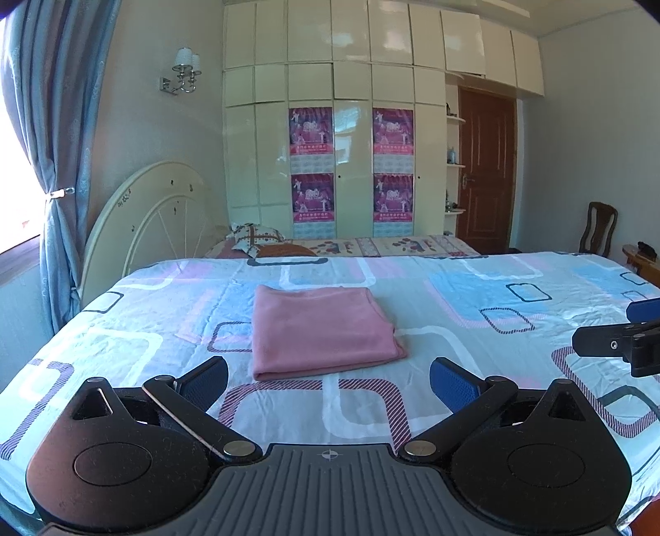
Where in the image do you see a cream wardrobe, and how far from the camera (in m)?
(351,144), 2.577 m

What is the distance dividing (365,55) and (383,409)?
115.11 inches

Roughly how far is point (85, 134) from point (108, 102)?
279 mm

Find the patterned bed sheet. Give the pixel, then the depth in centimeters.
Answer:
(474, 305), 66.3 centimeters

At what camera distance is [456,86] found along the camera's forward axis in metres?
2.734

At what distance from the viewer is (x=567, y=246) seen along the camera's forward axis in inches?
100.24

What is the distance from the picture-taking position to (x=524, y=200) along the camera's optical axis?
3247mm

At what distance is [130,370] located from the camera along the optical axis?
1.433ft

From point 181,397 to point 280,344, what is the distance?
1.339 ft

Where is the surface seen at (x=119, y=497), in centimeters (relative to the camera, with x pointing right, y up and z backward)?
(-4.0, -4.0, -3.8)

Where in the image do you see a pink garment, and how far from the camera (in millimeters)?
[322, 330], 529 millimeters

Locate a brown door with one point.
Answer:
(487, 173)

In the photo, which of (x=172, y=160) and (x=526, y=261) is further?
(x=172, y=160)

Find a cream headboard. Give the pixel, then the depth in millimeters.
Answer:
(144, 222), 1217 millimeters

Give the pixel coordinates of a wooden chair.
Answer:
(600, 226)

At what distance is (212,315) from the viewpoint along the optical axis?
63.4cm

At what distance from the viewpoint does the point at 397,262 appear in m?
0.931

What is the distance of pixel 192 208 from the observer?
177.5 cm

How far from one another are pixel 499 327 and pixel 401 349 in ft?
0.794

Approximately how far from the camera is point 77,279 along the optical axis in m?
0.753

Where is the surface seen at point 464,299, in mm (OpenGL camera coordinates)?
(318, -33, -688)

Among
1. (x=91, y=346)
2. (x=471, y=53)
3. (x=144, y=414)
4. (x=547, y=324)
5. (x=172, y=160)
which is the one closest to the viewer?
(x=144, y=414)

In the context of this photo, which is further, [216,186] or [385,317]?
[216,186]
